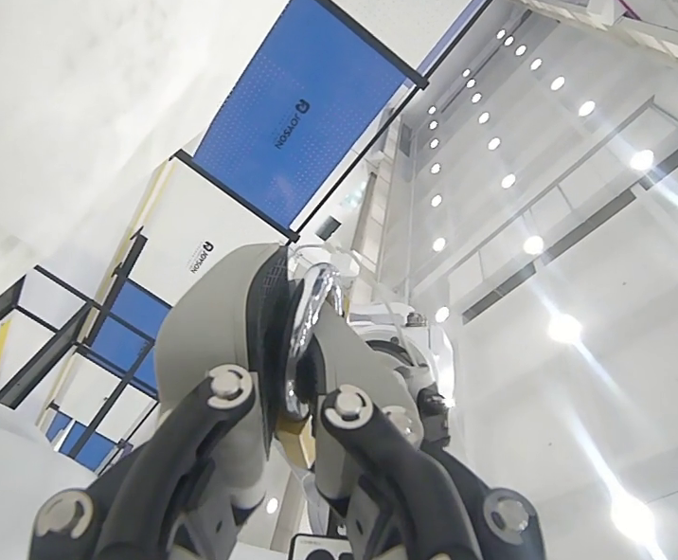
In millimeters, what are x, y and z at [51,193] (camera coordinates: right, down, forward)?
(-172, -52, 256)

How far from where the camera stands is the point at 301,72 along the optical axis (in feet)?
9.973

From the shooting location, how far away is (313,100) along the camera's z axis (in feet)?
10.340

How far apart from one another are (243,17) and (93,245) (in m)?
3.562

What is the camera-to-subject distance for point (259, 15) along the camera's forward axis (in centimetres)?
43.7

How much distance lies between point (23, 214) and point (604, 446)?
9.951m

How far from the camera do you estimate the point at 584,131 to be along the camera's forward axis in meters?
10.358

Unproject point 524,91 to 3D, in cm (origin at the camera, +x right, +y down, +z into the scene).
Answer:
(457.2, -466.0, 1157.6)

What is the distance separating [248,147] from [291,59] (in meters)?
0.708

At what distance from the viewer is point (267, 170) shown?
350.1 centimetres

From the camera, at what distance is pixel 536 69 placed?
11.584m

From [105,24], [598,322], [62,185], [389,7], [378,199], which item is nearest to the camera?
[105,24]

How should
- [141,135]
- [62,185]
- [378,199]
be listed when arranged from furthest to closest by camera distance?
[378,199] → [141,135] → [62,185]

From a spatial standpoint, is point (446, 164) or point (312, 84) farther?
point (446, 164)

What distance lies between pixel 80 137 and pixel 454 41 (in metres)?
3.105

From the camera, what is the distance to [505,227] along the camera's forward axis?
10.900 m

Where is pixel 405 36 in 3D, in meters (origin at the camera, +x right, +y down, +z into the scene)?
(0.415, -1.516, 2.873)

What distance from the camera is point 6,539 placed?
1.103 feet

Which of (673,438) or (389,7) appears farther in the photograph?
(673,438)

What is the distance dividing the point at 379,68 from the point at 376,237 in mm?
9078

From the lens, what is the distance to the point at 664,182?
904.9 centimetres

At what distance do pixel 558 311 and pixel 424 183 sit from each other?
4.965 meters

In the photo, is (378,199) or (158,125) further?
(378,199)
